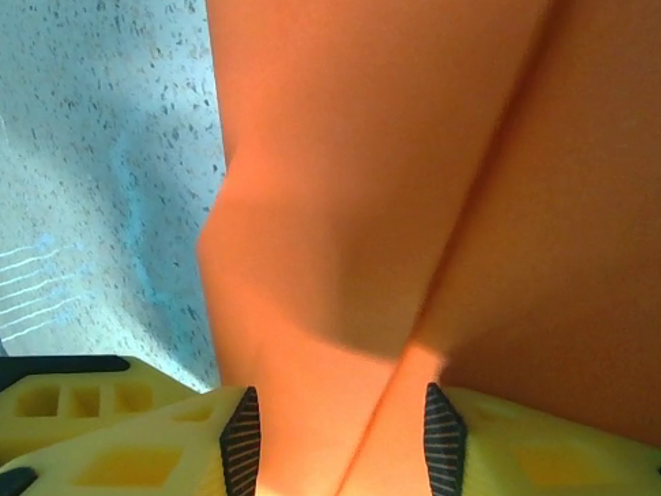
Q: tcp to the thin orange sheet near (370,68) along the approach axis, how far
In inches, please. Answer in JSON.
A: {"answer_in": 0.5}
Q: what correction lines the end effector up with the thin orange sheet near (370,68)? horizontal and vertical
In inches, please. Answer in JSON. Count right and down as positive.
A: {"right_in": 0.2, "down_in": -2.2}
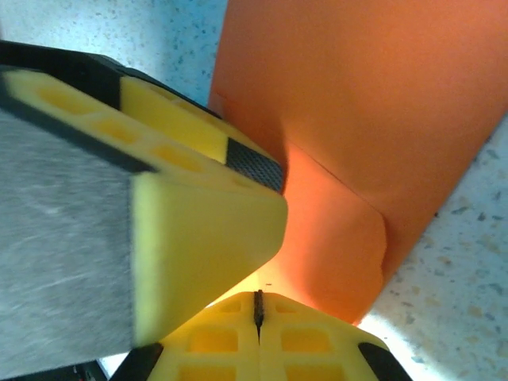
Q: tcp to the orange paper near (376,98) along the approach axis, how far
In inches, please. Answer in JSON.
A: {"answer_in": 0.6}
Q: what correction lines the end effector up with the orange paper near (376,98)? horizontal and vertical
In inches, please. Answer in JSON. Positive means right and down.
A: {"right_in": 1.2, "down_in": -2.3}
